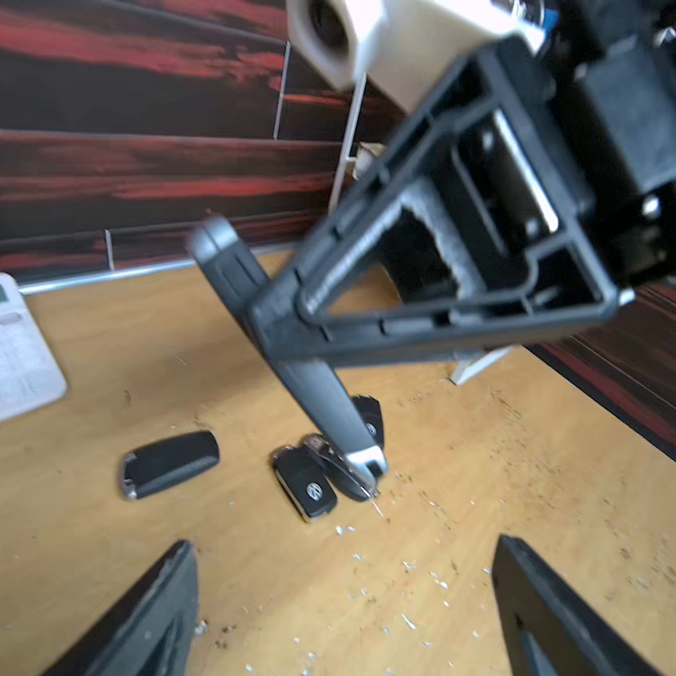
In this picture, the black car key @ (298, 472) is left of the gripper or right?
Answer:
left
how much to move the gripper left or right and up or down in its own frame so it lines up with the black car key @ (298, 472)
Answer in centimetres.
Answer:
3.6 to the left / 15.6 down
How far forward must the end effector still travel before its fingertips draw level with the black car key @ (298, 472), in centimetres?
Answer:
18.5
